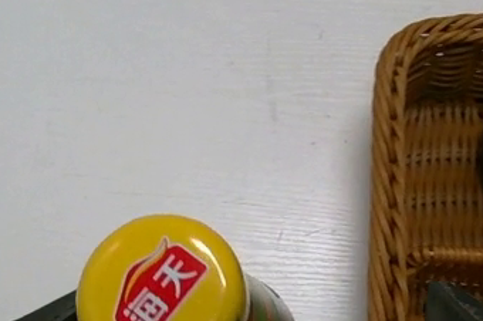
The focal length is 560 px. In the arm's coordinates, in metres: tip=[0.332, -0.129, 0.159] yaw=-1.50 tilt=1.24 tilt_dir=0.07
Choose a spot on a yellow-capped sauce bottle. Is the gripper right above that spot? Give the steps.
Yellow-capped sauce bottle: at (164, 296)
Going straight down, the gripper lands at: (272, 297)
Gap right in the image: about -0.019 m
Gap up in the image: about -0.012 m
Image right, in the arm's axes = (cos(yaw), sin(yaw)) = (cos(-1.50), sin(-1.50)) = (0.071, -0.997)
Image up, in the arm's axes = (-sin(yaw), cos(yaw)) = (0.997, 0.071)
Move = gap right * image right + gap up * image up = -0.019 * (0.071, -0.997) + (-0.012) * (0.997, 0.071) = (-0.013, 0.018) m
Goal = tip + move = (0.332, -0.129) + (-0.013, 0.018) = (0.319, -0.111) m
Distance to move = sqrt((-0.013)^2 + 0.018^2) = 0.022 m
Lined up (within 0.02 m)? 0.022 >= 0.02, so no
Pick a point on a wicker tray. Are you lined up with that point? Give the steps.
Wicker tray: at (395, 310)
Going straight down, the gripper lands at: (272, 297)
Gap right in the image: about 0.049 m
Gap up in the image: about 0.015 m, ignoring height (the point only appears below the landing spot because of the viewpoint)
Image right, in the arm's axes = (cos(yaw), sin(yaw)) = (cos(-1.50), sin(-1.50)) = (0.071, -0.997)
Image up, in the arm's axes = (-sin(yaw), cos(yaw)) = (0.997, 0.071)
Move = gap right * image right + gap up * image up = 0.049 * (0.071, -0.997) + 0.015 * (0.997, 0.071) = (0.018, -0.048) m
Goal = tip + move = (0.332, -0.129) + (0.018, -0.048) = (0.350, -0.177) m
Distance to move = sqrt(0.018^2 + (-0.048)^2) = 0.051 m
Lined up (within 0.02 m)? 0.051 >= 0.02, so no
